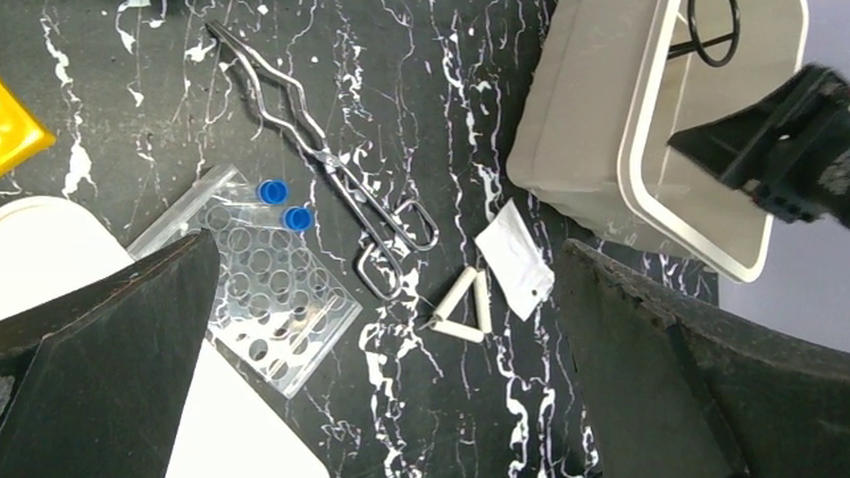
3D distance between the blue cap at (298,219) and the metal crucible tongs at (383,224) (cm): 14.0
